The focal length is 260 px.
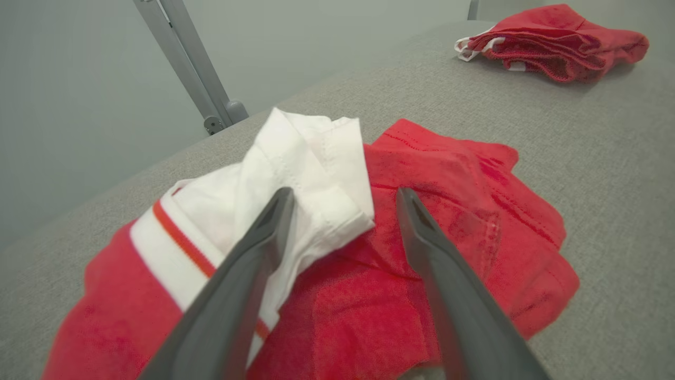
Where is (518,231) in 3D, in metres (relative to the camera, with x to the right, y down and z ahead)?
(0.095, 0.026, 0.133)

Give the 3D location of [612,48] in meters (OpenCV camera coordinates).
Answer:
(0.255, -0.125, 0.222)

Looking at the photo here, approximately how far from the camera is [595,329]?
0.393 ft

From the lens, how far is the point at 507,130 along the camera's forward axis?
219 millimetres

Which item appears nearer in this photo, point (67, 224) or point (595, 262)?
point (595, 262)

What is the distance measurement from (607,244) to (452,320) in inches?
6.19

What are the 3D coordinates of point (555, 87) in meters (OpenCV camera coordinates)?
(0.220, -0.096, 0.252)

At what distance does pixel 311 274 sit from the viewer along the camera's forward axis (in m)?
0.120

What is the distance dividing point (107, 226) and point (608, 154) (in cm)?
40.6

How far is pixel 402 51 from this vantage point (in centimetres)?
35.8

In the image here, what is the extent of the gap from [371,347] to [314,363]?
0.97 inches

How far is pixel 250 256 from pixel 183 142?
1.770 feet

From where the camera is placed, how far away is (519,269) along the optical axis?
0.389 ft

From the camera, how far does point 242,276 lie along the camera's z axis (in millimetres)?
71

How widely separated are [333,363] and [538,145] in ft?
0.713

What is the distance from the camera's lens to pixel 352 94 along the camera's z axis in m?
0.295

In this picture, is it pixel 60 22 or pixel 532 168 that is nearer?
pixel 532 168

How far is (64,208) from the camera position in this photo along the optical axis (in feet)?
1.426

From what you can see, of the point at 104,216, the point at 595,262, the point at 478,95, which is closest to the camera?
the point at 595,262

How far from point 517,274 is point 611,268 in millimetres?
75

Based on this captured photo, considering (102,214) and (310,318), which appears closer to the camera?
(310,318)

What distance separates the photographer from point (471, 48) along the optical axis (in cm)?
29.8

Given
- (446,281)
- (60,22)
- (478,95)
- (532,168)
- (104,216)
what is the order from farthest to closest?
(60,22) > (478,95) > (104,216) > (532,168) > (446,281)
